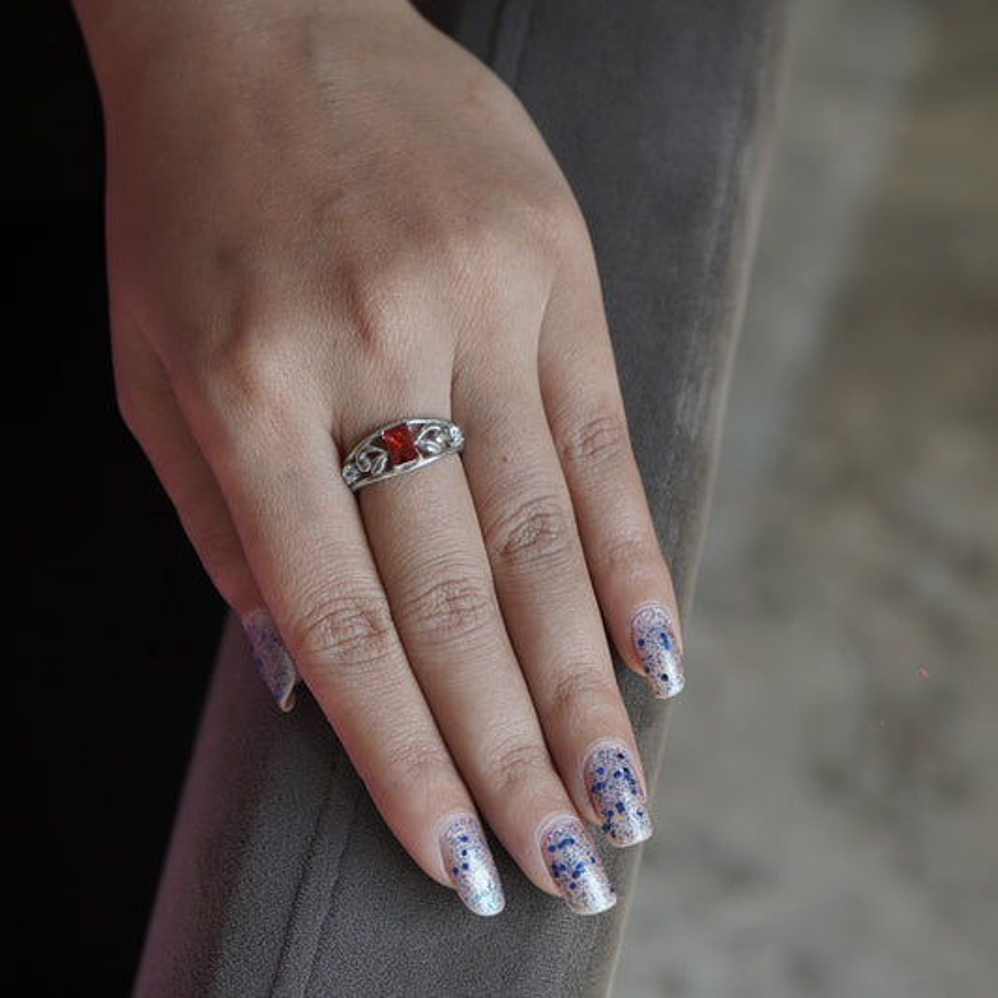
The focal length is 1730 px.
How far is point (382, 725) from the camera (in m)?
0.274
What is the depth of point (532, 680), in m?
0.283
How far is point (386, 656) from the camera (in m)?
0.279
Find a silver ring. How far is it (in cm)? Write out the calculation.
Location: (401, 450)
Edge pixels: (343, 470), (459, 427)
Size in the image = sqrt((459 - 343)^2 + (470 - 427)^2) = 124 px
Real size ≈ 2.0 cm
Depth = focal length * real size / size in the image = 1730 * 2.0 / 124 = 27.9 cm
